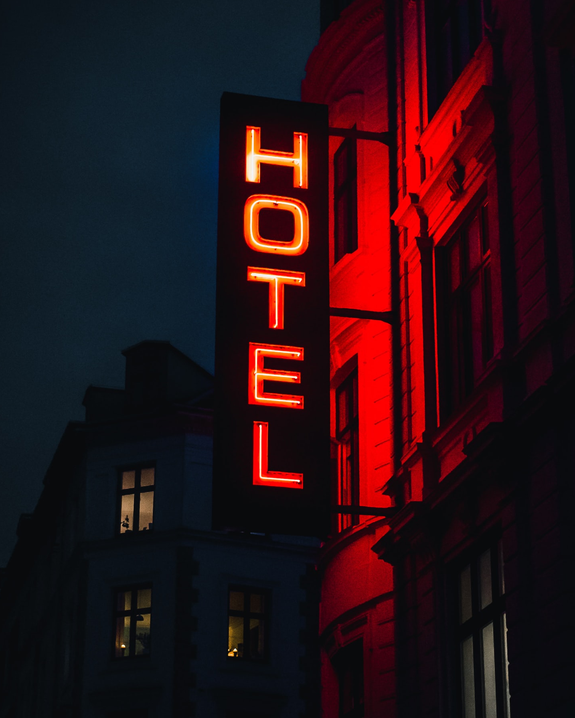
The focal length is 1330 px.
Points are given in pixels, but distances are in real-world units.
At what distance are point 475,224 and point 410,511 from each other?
3836 millimetres

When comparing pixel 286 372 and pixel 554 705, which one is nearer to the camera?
pixel 554 705

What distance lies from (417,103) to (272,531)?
7.03 meters

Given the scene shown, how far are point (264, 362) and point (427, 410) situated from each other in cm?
233

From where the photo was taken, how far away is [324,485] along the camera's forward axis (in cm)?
1703

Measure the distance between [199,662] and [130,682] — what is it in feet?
7.30

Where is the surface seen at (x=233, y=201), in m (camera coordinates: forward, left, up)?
(18.43, 0.75, 2.19)

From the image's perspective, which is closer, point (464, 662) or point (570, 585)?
point (570, 585)

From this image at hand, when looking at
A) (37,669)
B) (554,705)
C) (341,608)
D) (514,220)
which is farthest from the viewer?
(37,669)

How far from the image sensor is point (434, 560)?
674 inches

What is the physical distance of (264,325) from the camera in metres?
17.8

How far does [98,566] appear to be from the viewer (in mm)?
43495

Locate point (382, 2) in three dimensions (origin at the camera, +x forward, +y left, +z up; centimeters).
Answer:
(2187, -158, 591)

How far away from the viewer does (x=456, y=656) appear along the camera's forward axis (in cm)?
1651

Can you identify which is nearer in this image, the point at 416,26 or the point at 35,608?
the point at 416,26

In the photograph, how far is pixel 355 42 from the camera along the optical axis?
22559 millimetres

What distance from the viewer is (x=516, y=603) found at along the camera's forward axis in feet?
47.3

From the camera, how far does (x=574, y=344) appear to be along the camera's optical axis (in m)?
13.8

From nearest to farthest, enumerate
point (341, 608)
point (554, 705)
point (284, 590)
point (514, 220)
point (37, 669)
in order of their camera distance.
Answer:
1. point (554, 705)
2. point (514, 220)
3. point (341, 608)
4. point (284, 590)
5. point (37, 669)

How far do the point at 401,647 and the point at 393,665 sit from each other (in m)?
0.40

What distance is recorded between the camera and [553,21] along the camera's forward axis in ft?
48.5

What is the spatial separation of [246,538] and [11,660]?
881 inches

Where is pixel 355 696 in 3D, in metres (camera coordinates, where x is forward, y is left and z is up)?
(19.71, -0.99, -4.96)
